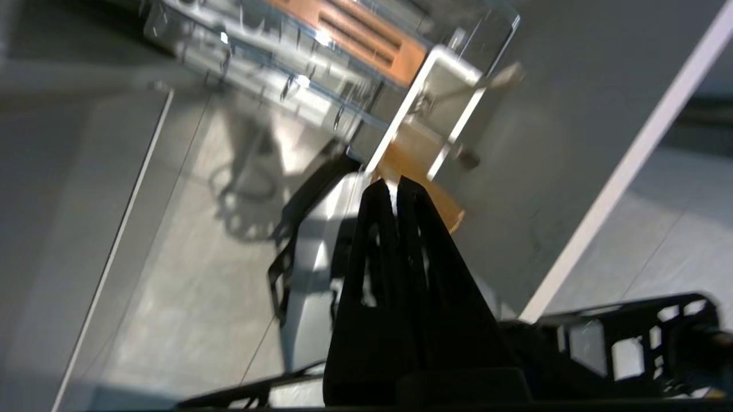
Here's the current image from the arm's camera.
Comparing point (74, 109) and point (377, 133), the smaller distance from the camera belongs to point (74, 109).
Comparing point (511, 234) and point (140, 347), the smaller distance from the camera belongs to point (511, 234).
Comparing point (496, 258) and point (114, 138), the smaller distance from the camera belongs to point (496, 258).
